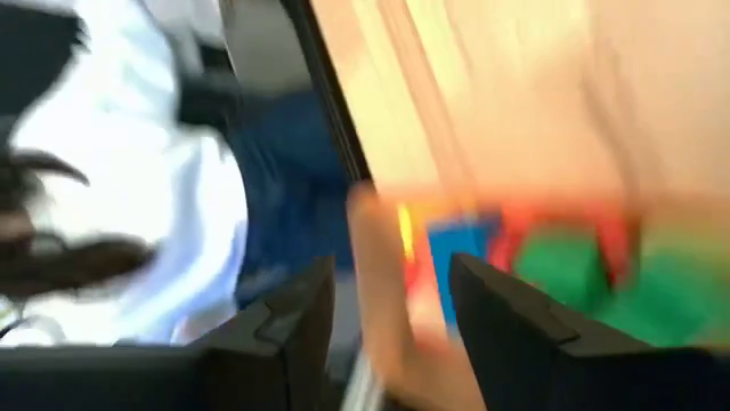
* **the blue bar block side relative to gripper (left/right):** Right
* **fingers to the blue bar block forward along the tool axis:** 6.7 cm
